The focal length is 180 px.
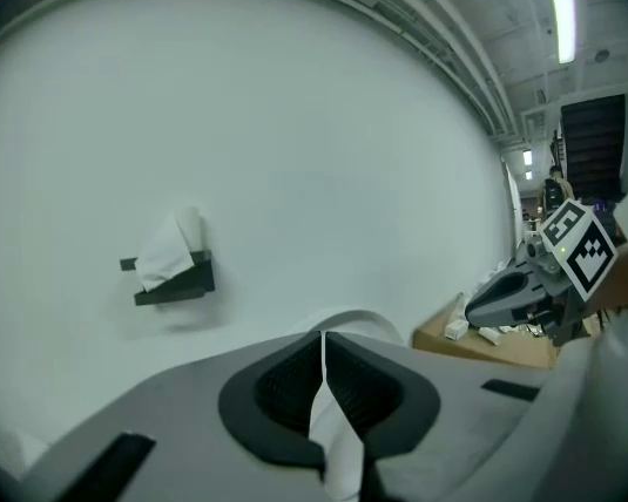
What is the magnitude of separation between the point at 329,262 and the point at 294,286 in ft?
0.414

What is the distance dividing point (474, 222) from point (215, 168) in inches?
63.39

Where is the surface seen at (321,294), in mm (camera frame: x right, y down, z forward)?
(20, 130, 513)

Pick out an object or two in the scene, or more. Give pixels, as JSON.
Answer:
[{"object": "tissue holder", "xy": [171, 277]}]

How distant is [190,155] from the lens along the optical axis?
35.6 cm

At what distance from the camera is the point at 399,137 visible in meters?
0.659

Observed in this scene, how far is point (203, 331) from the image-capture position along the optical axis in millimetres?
382

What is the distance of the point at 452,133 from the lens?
0.945 meters

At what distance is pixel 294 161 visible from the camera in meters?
0.468

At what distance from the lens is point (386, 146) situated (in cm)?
62.1

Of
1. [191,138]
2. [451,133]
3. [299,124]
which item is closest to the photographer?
[191,138]

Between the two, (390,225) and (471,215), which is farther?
(471,215)

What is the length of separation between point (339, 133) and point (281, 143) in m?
0.219

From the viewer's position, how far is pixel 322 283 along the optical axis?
51.4cm

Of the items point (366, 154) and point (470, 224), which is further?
point (470, 224)

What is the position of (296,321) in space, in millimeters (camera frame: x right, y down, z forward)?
(-51, 201, 483)

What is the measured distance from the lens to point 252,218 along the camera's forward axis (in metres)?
0.430

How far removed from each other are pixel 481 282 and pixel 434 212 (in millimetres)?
674
